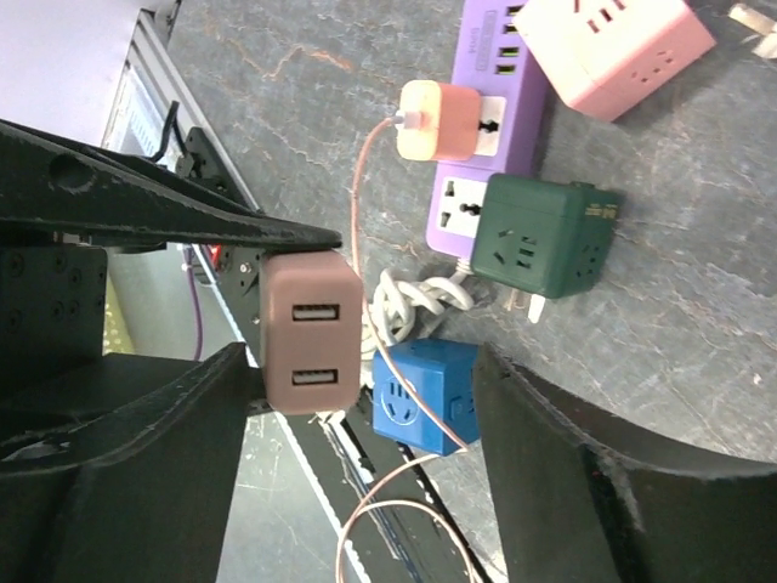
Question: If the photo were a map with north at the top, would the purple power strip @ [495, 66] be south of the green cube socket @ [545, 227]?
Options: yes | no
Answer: no

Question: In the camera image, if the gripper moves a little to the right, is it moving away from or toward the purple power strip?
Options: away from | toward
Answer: toward

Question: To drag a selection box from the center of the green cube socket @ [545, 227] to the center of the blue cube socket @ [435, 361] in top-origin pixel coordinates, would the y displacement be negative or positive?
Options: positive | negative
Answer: positive

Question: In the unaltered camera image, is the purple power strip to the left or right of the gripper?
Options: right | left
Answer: right

